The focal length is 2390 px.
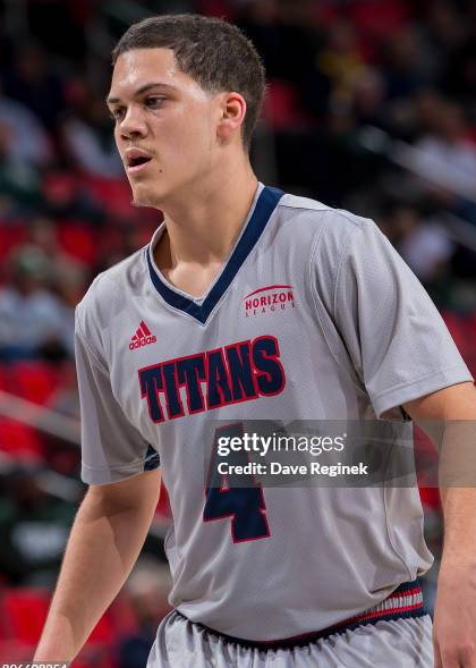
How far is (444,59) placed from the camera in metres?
24.0

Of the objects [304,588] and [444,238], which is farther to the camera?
[444,238]

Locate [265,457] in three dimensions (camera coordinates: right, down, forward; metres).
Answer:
(0.06, 0.27, 5.14)

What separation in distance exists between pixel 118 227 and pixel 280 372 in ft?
42.6

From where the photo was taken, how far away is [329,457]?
5.03 metres

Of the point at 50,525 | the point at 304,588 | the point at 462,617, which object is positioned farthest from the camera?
the point at 50,525

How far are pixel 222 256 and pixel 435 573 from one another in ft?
22.4

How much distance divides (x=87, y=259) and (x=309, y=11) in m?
6.19

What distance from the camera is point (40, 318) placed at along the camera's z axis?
642 inches

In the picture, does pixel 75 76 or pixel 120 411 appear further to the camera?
pixel 75 76

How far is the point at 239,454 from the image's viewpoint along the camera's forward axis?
5139mm

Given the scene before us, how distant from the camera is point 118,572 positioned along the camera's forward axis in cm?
589

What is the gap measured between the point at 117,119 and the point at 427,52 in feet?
62.5

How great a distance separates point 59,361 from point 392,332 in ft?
37.2

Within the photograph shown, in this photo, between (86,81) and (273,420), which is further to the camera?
(86,81)

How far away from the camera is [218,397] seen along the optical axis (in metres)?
5.17

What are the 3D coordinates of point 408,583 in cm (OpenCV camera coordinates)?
(37, 55, 524)

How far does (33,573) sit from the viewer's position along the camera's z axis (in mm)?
13301

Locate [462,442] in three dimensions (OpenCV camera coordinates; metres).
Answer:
(0.42, 0.20, 4.50)

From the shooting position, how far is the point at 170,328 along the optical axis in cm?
538

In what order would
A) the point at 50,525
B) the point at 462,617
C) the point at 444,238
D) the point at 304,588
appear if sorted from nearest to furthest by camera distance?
1. the point at 462,617
2. the point at 304,588
3. the point at 50,525
4. the point at 444,238

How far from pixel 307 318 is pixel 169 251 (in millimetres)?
822

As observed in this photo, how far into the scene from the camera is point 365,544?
5.07m
